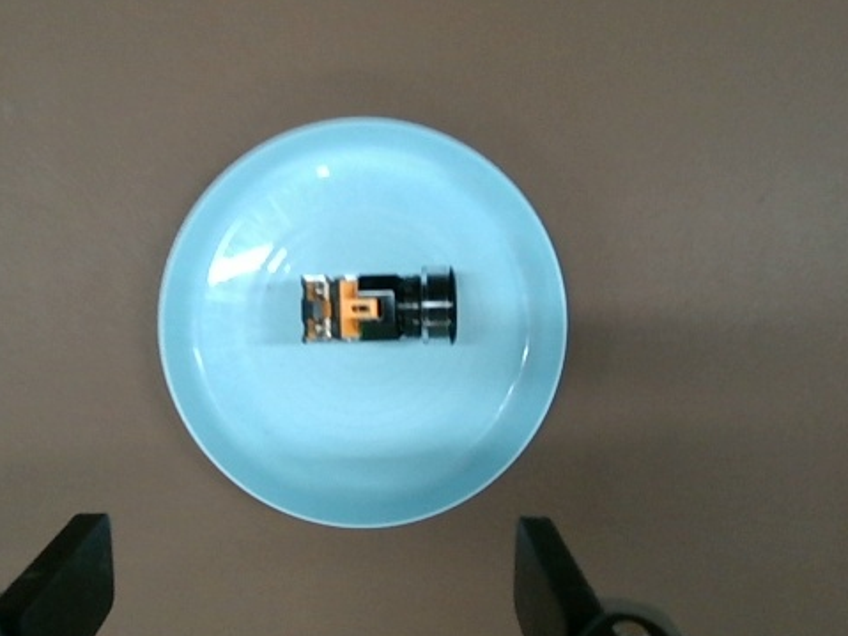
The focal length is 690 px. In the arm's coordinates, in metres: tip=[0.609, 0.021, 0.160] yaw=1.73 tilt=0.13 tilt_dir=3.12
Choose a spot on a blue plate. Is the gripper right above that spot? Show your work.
Blue plate: pixel (383, 433)
Where the gripper would land: (327, 439)
Error right in the picture ≈ 0.026 m
Error up in the picture ≈ 0.002 m
Picture right, in the arm's axes = (cos(yaw), sin(yaw)) = (cos(1.73), sin(1.73)) = (-0.159, 0.987)
Picture up, in the arm's axes = (-sin(yaw), cos(yaw)) = (-0.987, -0.159)
Move = error right * picture right + error up * picture up = 0.026 * (-0.159, 0.987) + 0.002 * (-0.987, -0.159) = (-0.006, 0.025) m
Target = tip + move = (0.609, 0.021) + (-0.006, 0.025) = (0.603, 0.046) m
Distance to move = sqrt((-0.006)^2 + 0.025^2) = 0.026 m
Lined up (within 0.02 m)? 0.026 >= 0.02, so no
